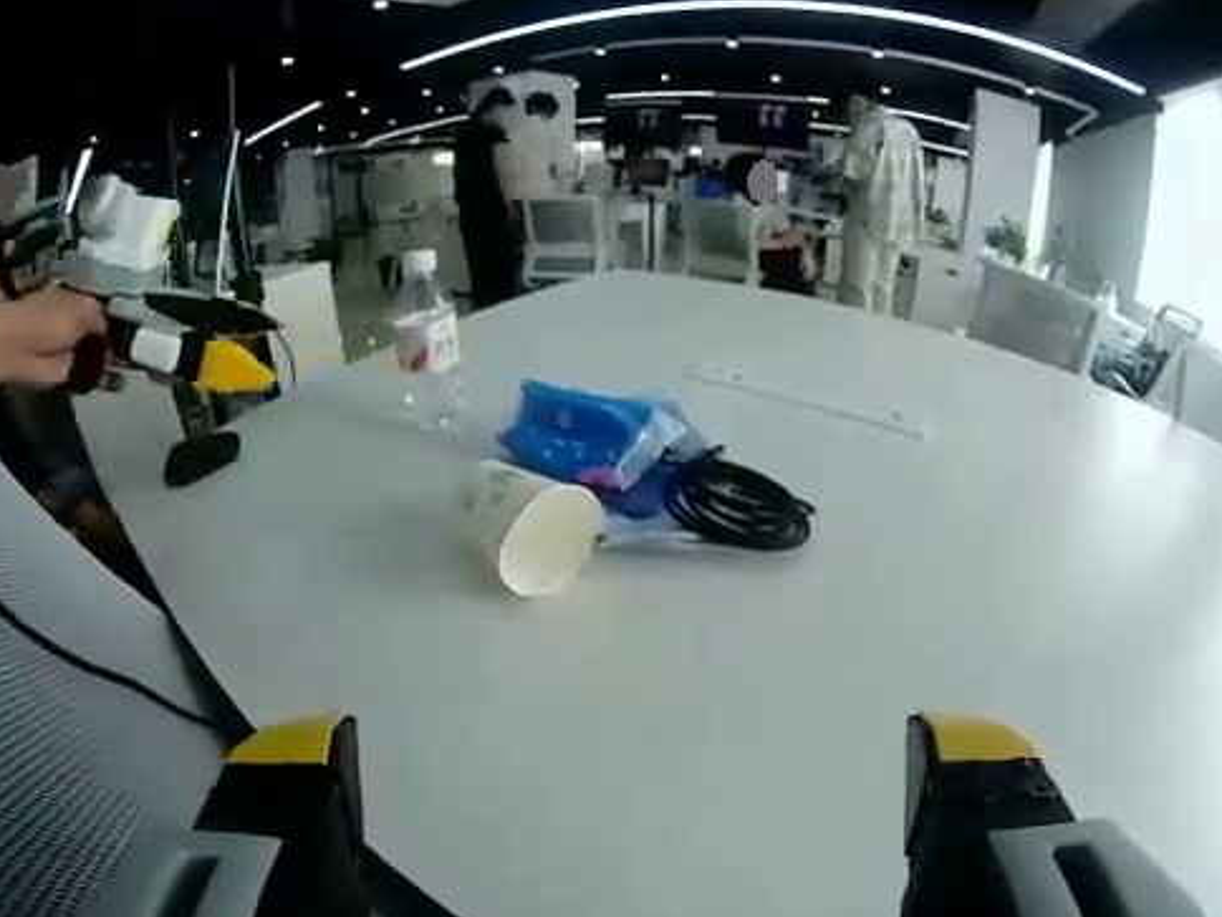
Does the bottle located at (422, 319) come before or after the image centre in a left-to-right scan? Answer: before
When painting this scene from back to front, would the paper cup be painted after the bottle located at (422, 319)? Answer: yes
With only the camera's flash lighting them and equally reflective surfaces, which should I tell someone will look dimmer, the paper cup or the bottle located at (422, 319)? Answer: the bottle
